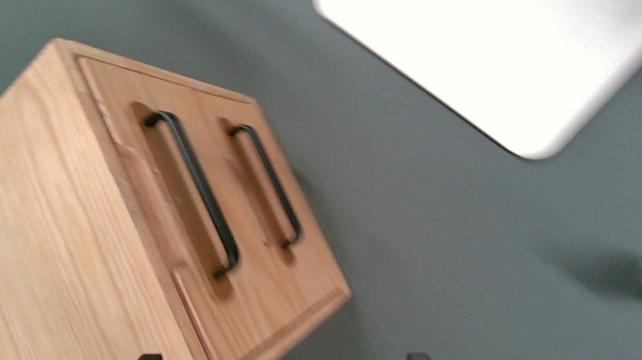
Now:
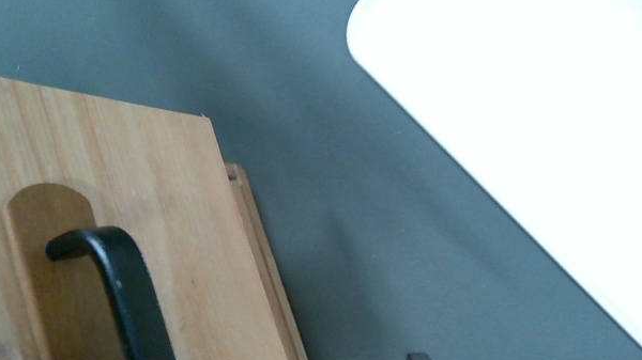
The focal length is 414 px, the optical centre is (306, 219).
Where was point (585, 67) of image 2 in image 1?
[458, 3]
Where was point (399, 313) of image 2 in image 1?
[373, 173]
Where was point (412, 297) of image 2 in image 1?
[380, 161]
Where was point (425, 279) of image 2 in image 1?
[387, 147]
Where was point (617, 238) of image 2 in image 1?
[488, 96]
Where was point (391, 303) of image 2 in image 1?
[367, 168]
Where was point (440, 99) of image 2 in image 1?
[382, 34]
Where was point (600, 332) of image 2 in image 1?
[488, 153]
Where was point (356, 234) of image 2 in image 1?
[340, 128]
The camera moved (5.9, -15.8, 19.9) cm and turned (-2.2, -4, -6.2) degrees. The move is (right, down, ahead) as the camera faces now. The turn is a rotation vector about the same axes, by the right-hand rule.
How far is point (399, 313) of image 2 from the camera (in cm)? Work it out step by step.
Match in image 1: (373, 173)
Lens distortion: small
Without the rotation = (373, 173) rotated by (2.2, 4, 6.2) degrees = (409, 165)
Shift in y = 165 - 313 = -148 px
Pixels from centre = 165 - 219 = -54 px
Depth = (focal length × move down - pixels from centre × move ahead) / shift = (414 × (-15.8) - (-54) × 19.9) / (-148) = (-6541.2 - (-1074.6)) / (-148) = -5466.6 / (-148) = 36.9 cm
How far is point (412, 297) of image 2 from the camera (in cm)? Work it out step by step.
Match in image 1: (380, 161)
Lens distortion: small
Without the rotation = (380, 161) rotated by (2.2, 4, 6.2) degrees = (418, 154)
Shift in y = 154 - 297 = -143 px
Pixels from centre = 154 - 219 = -65 px
Depth = (focal length × move down - pixels from centre × move ahead) / shift = (414 × (-15.8) - (-65) × 19.9) / (-143) = (-6541.2 - (-1293.5)) / (-143) = -5247.7 / (-143) = 36.7 cm
